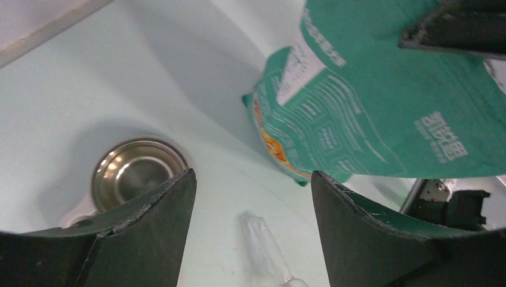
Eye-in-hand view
1. What's the distance from the claw tips to the bag at (382, 113)?
Options: 6.5 centimetres | 12.9 centimetres
12.9 centimetres
